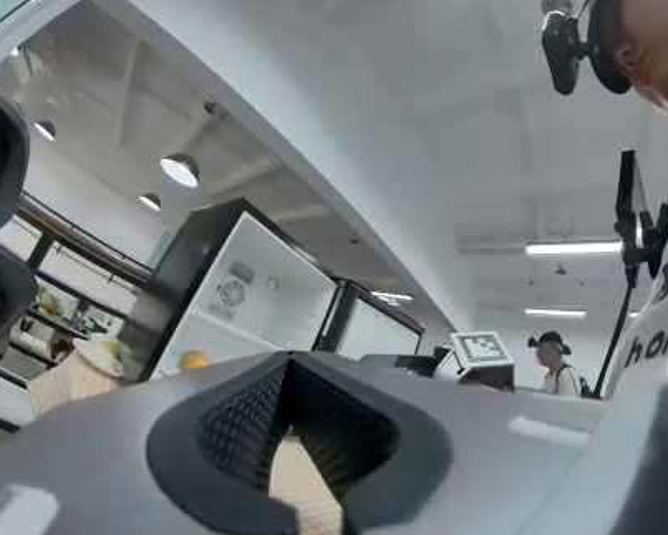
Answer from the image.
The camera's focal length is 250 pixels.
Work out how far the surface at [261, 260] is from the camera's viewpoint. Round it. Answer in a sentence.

Its depth is about 0.7 meters.

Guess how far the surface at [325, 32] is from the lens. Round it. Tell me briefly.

1.6 meters, roughly.

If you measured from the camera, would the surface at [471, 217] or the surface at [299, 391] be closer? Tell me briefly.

The surface at [299, 391], by the look of it.

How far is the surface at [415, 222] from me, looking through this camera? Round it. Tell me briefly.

About 2.9 meters.

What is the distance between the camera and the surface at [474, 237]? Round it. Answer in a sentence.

It's 4.1 meters away.

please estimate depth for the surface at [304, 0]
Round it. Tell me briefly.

Roughly 1.5 meters.

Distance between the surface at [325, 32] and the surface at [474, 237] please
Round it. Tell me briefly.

Estimated: 3.8 meters.

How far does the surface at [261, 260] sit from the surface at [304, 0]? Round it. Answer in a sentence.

They're about 2.4 meters apart.

